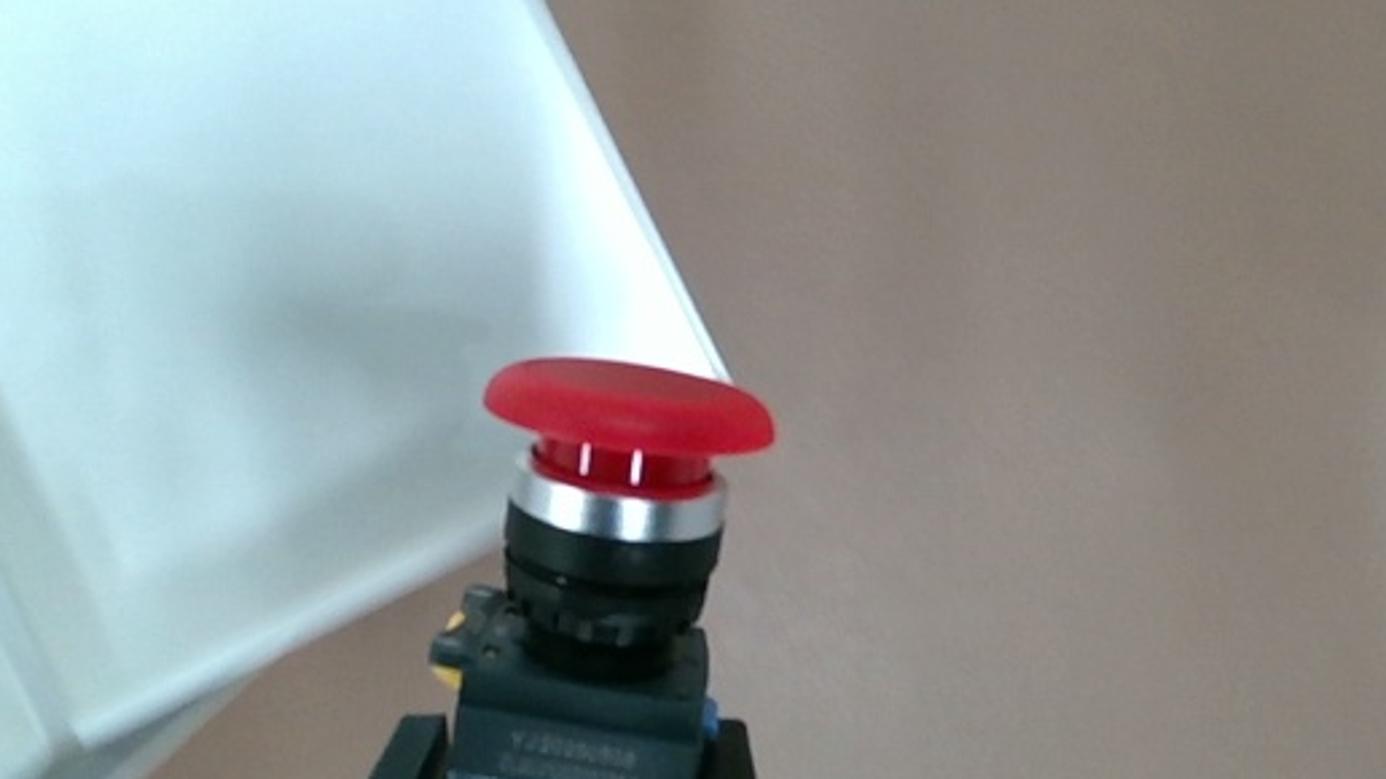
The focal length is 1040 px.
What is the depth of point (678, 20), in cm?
44.8
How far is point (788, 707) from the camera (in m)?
0.455
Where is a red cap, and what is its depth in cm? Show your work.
Pixel: (624, 428)
Edges: (491, 409), (764, 448)
Size in the image = √((764 - 491)² + (448 - 409)²) = 276 px
Real size ≈ 3.6 cm
Depth = focal length × real size / size in the image = 1040 × 3.6 / 276 = 13.6 cm
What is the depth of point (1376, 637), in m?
0.464
